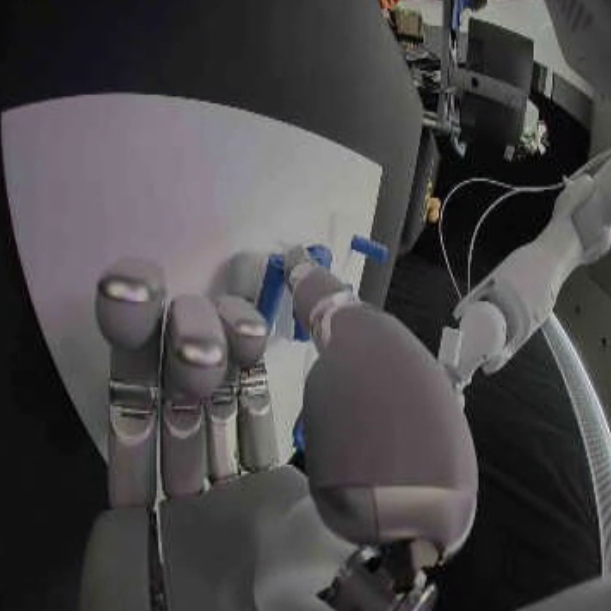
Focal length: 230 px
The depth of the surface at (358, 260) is 14 inches.
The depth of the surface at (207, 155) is 4 inches.
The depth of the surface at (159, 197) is 3 inches.
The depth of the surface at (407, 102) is 15 inches.
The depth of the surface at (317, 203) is 8 inches.
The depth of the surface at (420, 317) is 65 inches.
